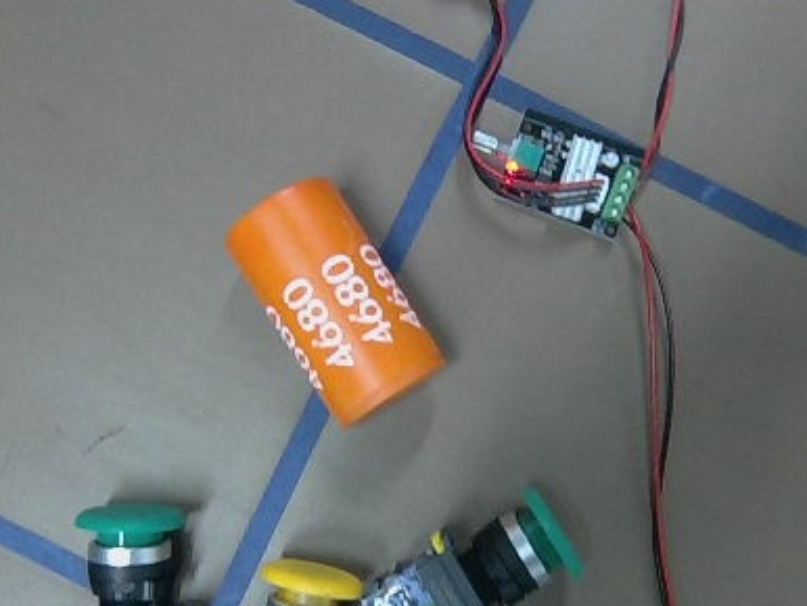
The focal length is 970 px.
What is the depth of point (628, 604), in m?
0.379
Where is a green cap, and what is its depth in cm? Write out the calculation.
Position in the image: (130, 525)
Edge pixels: (76, 525), (182, 525)
Size in pixels = 182 − 76 = 106 px
True size ≈ 3.7 cm
Depth = focal length × true size / size in pixels = 970 × 3.7 / 106 = 33.9 cm
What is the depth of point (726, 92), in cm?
38.1
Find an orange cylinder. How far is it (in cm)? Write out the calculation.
Position in the image: (333, 299)
Edge pixels: (268, 199), (395, 396)
Size in pixels = √((395 − 268)² + (396 − 199)²) = 234 px
True size ≈ 8.1 cm
Depth = focal length × true size / size in pixels = 970 × 8.1 / 234 = 33.6 cm
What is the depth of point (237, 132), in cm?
37.9
